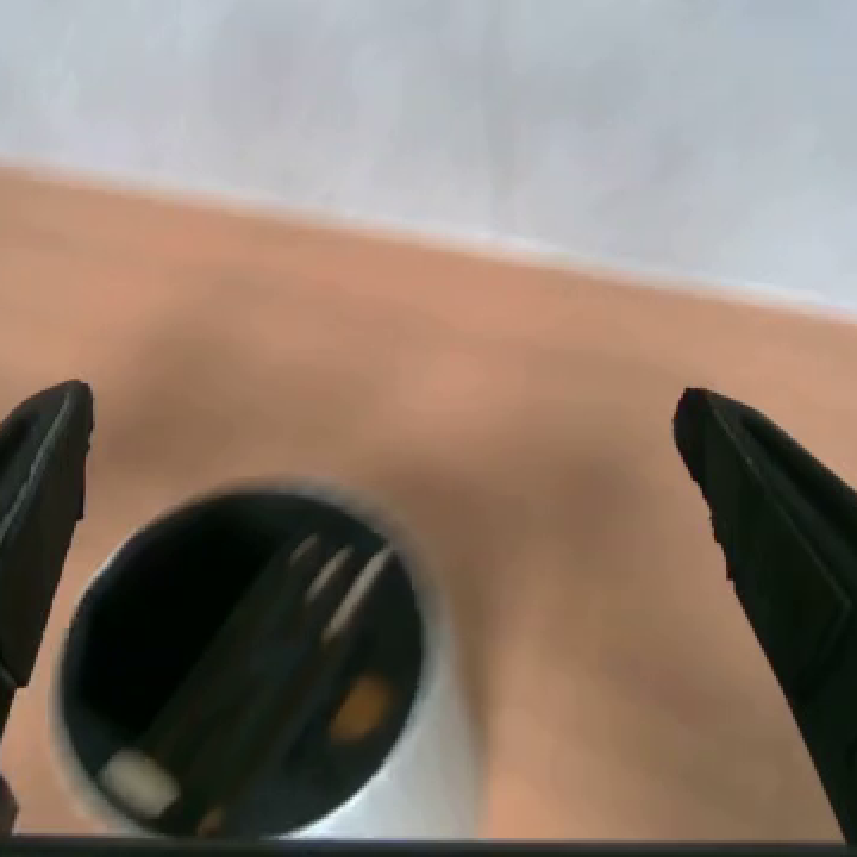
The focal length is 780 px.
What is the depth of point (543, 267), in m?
0.676
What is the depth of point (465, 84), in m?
0.591
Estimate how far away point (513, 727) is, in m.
0.443
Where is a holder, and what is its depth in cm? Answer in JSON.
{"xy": [286, 712], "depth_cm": 26.3}
